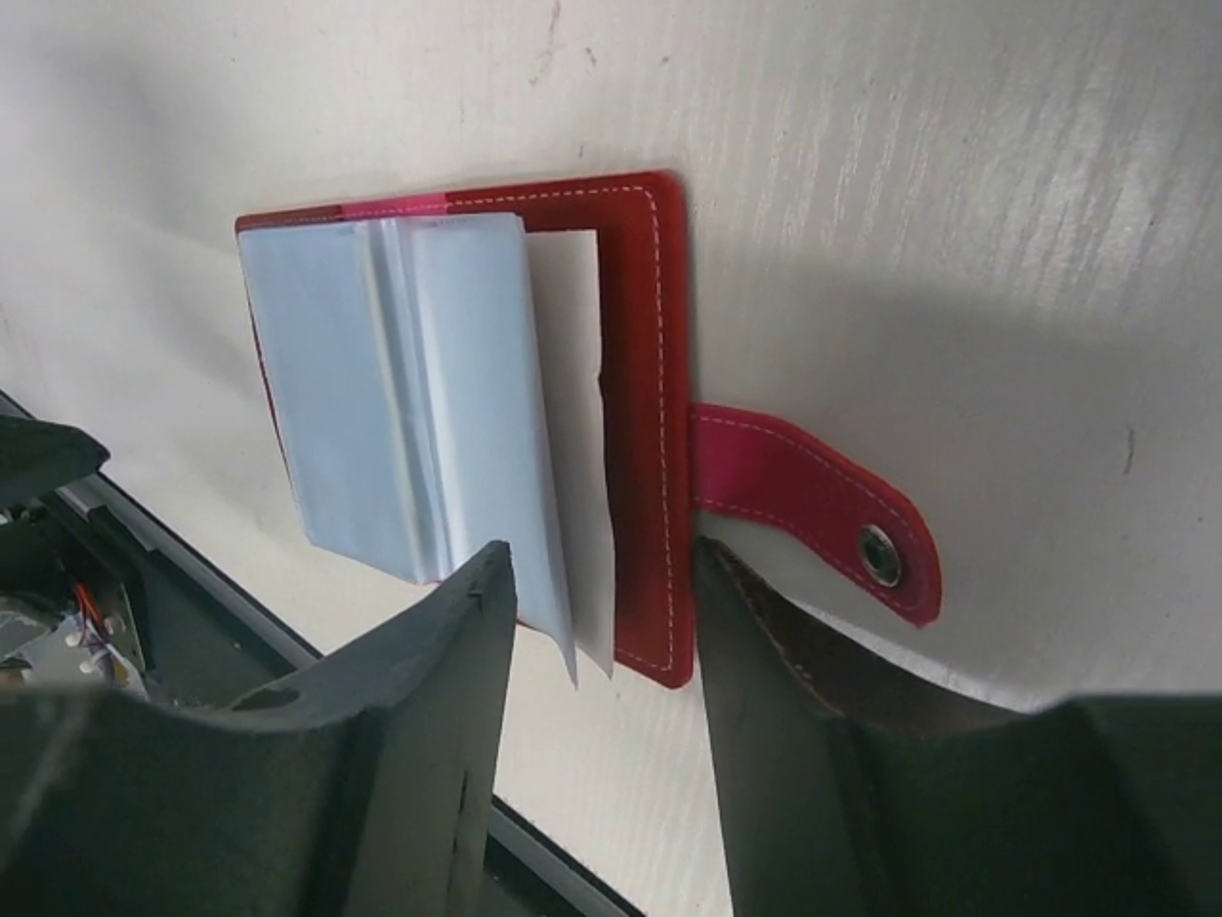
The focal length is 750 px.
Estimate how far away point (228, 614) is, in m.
0.35
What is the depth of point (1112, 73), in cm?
8.9
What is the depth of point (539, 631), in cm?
18.0
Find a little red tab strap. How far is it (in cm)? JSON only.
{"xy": [760, 469], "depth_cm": 13.6}
